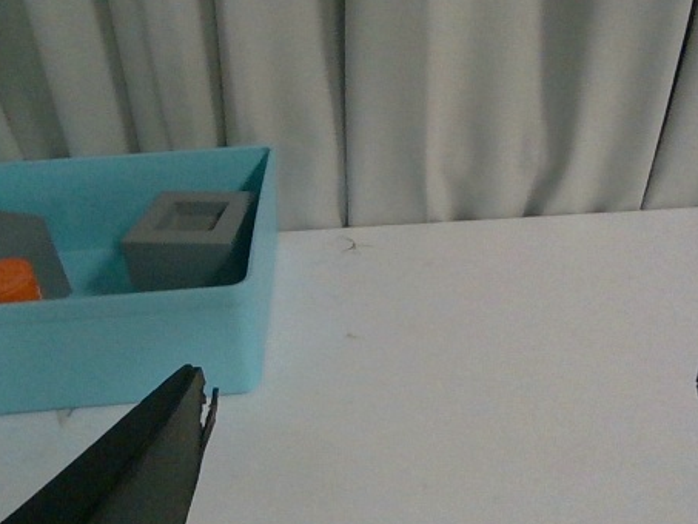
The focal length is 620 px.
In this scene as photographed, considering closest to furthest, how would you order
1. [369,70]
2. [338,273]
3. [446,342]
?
[446,342], [369,70], [338,273]

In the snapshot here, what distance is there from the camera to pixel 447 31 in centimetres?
53.4

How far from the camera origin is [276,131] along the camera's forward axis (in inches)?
23.25

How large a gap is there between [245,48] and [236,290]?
0.794 feet

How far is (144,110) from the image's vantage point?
572 millimetres

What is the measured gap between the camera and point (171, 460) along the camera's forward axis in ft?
0.290

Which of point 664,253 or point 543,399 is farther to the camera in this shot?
point 664,253

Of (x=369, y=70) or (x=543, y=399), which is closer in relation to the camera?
(x=543, y=399)

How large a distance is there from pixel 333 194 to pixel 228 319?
252 mm

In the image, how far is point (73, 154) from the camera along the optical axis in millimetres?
594

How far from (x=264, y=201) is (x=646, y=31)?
0.379 m

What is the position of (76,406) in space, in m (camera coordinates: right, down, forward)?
(-0.200, 0.105, 0.463)

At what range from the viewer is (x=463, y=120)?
23.83 inches

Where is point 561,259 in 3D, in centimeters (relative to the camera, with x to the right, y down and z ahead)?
(21.0, -0.3, 59.7)

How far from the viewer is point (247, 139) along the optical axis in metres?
0.587

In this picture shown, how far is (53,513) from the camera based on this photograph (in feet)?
0.232

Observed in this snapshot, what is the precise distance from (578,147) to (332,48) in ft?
0.880

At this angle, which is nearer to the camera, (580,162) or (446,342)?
(446,342)

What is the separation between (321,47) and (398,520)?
0.393 m

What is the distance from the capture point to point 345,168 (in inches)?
24.86

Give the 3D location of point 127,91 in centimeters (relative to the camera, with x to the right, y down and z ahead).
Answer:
(-20.6, -15.8, 57.0)

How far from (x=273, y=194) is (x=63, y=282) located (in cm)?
20.6

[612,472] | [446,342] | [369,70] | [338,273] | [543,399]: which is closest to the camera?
[612,472]
